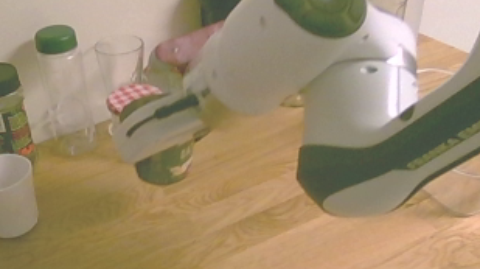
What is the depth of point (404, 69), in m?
0.497
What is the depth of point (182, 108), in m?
0.574
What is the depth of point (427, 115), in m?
0.396
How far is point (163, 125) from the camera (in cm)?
56.4
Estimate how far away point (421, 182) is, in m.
0.452
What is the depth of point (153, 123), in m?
0.563
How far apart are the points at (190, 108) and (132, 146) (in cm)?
6.7
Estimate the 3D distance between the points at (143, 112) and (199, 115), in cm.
5.6
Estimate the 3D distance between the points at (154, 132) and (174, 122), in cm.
2.2
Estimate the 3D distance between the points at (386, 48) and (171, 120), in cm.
19.7
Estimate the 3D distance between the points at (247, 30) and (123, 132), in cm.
17.4
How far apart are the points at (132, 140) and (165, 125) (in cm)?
4.0
